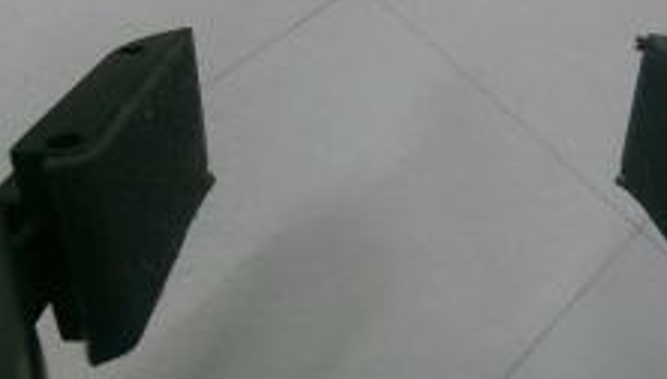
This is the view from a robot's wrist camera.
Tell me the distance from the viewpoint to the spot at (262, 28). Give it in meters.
It's 0.163 meters away.
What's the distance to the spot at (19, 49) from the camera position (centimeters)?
The depth is 15.9 centimeters.
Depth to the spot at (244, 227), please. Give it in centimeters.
14.2 centimeters from the camera.
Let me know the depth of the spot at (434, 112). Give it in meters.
Looks like 0.154 meters.
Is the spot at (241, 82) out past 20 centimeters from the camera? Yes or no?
no
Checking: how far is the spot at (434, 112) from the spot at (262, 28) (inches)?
My estimate is 1.9 inches.
